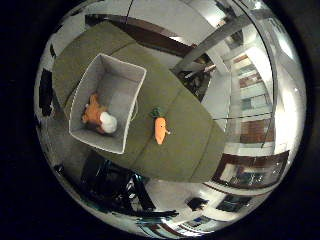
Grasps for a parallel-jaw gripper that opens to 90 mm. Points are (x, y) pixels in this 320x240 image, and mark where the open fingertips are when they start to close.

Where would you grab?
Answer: [[152, 127], [165, 124]]

